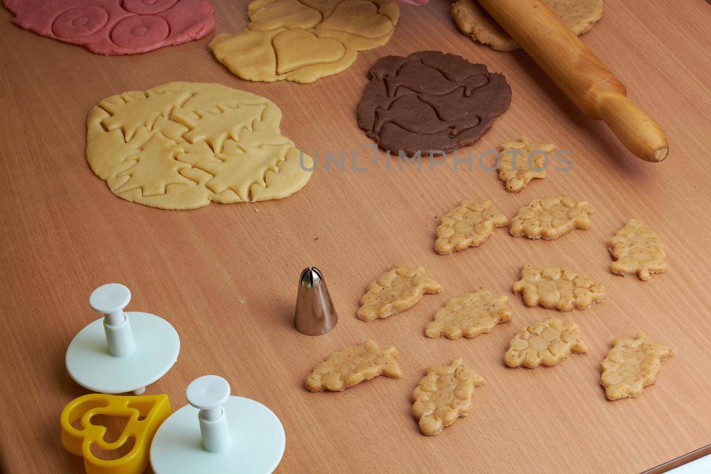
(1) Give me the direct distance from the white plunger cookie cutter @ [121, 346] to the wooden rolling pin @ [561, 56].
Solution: Best guess: 45.3 centimetres.
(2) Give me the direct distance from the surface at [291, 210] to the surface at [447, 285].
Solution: Best guess: 14.9 centimetres.
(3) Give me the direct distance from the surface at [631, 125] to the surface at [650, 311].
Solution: Best guess: 16.9 centimetres.
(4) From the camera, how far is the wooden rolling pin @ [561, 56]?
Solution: It's about 123.2 centimetres away.
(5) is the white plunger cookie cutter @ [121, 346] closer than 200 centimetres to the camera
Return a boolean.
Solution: True
